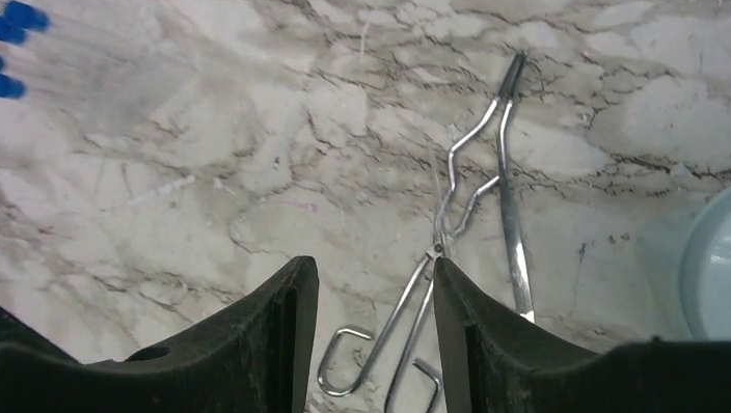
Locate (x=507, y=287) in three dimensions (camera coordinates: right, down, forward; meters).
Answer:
(0.083, 0.048, 0.258)

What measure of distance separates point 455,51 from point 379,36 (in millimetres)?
47

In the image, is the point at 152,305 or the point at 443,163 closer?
the point at 443,163

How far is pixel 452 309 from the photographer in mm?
106

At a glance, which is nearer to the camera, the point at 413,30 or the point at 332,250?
the point at 413,30

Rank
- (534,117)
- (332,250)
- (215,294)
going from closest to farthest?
(534,117) < (332,250) < (215,294)

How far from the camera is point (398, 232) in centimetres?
27.5

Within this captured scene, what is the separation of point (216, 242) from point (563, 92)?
0.238 metres

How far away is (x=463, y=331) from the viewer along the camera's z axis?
8.8cm

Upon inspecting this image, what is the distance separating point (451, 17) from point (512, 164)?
9.3cm

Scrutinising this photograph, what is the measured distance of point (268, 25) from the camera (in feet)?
0.962

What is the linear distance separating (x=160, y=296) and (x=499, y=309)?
292mm

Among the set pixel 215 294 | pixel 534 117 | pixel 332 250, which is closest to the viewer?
pixel 534 117

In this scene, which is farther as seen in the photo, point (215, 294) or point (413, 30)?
point (215, 294)

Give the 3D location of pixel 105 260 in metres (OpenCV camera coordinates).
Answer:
(-0.190, 0.040, 0.337)

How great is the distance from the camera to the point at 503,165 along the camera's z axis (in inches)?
9.94

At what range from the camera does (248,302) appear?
0.104 m

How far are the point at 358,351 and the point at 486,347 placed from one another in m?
0.224

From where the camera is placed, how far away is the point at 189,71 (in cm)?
31.0

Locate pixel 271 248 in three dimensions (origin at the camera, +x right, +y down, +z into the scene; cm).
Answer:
(-6.1, 2.8, 29.9)

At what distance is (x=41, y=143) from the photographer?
0.349m

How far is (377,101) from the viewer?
27.5 cm

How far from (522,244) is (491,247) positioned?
18 millimetres
